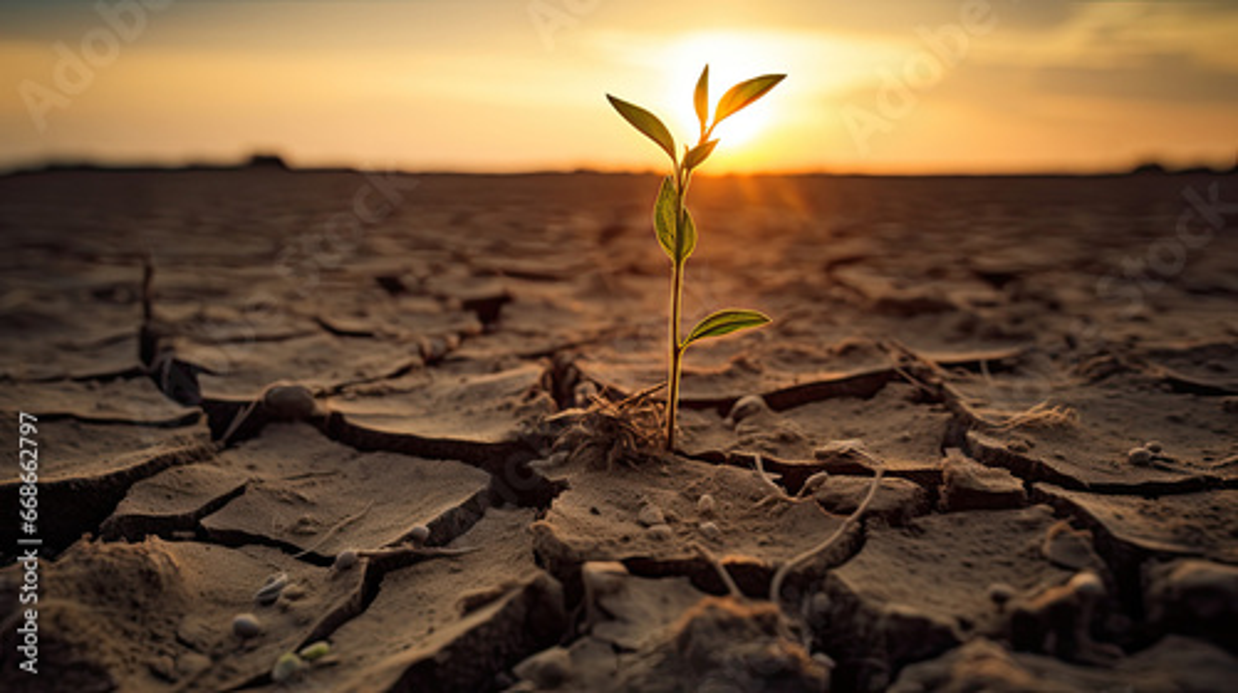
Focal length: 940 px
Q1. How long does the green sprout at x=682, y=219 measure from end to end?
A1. 14.1 centimeters

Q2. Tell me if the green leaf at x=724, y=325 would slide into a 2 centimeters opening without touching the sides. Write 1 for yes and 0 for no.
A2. 1

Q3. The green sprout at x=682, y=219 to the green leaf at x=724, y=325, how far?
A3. 4.3 centimeters

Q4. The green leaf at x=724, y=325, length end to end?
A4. 3.2 centimeters

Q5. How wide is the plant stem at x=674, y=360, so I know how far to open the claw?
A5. 0.3 centimeters

